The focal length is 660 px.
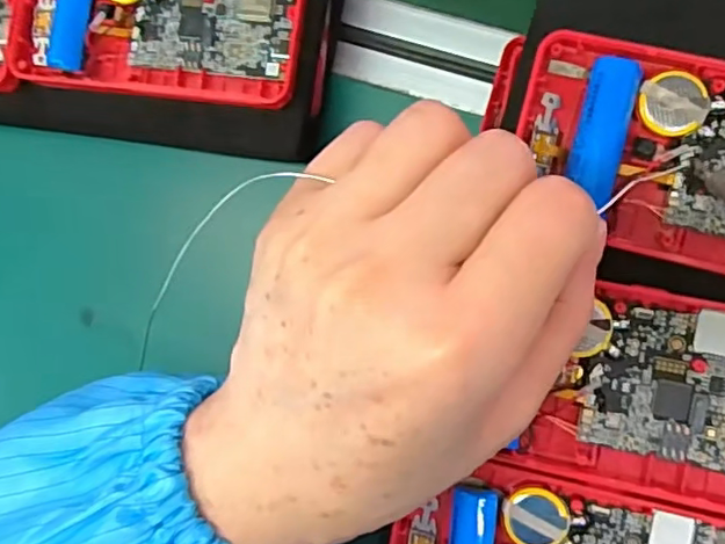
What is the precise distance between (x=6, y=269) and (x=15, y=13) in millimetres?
490

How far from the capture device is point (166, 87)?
0.273 m

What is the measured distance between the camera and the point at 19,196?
0.679m

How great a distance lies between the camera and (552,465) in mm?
207

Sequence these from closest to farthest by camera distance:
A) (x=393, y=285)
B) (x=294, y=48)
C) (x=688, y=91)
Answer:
(x=393, y=285)
(x=688, y=91)
(x=294, y=48)

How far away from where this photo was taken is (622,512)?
20.7 cm

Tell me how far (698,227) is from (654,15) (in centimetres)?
7.0

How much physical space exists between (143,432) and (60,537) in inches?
1.21

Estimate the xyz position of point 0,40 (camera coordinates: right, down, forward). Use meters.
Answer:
(-0.152, -0.098, 0.284)

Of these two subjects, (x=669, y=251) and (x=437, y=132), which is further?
(x=669, y=251)

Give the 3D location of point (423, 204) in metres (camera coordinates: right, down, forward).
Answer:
(0.013, -0.015, 0.142)

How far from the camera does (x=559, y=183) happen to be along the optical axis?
0.140 metres

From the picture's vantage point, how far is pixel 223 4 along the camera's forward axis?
268mm

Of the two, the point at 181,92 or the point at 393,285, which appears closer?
the point at 393,285

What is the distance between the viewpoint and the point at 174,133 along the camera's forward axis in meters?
0.288

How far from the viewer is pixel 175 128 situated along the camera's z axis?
28.6cm

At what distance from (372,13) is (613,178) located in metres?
0.154

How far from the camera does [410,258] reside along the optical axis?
0.449 ft

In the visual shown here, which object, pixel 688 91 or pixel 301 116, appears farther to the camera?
pixel 301 116

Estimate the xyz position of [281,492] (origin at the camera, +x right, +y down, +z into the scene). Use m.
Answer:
(-0.019, 0.053, 0.163)

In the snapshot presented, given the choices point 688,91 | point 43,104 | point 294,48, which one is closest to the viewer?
point 688,91

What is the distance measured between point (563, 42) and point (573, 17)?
20mm

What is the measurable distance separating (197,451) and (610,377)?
0.408 feet
